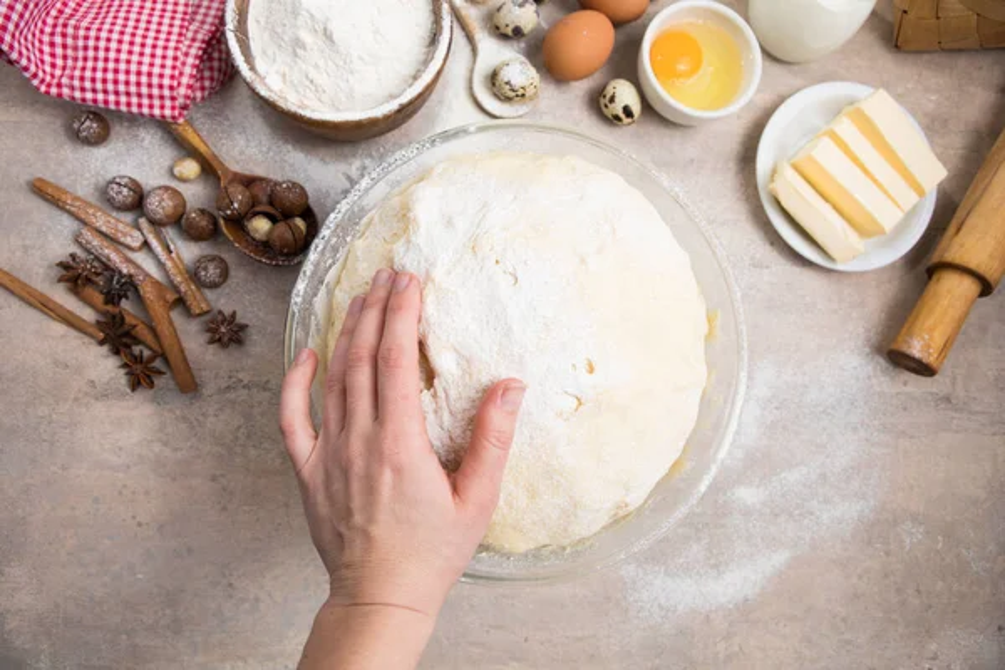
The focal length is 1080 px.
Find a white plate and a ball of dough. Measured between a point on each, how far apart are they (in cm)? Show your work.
White plate: pixel (794, 139), depth ≈ 77.6 cm
Ball of dough: pixel (546, 330), depth ≈ 58.5 cm
Difference across the image ≈ 23.1 cm
Depth difference = 77.6 − 58.5 = 19.1 cm
Straight-line distance = √(difference across the image² + depth difference²) = √(23.1² + 19.1²) = 30.0 cm
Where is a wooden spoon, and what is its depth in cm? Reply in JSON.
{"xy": [242, 180], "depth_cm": 73.9}
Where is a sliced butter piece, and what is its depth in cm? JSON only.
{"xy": [846, 188], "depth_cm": 74.1}
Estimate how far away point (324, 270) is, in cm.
68.4
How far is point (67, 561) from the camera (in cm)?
73.5
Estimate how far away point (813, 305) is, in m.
0.78
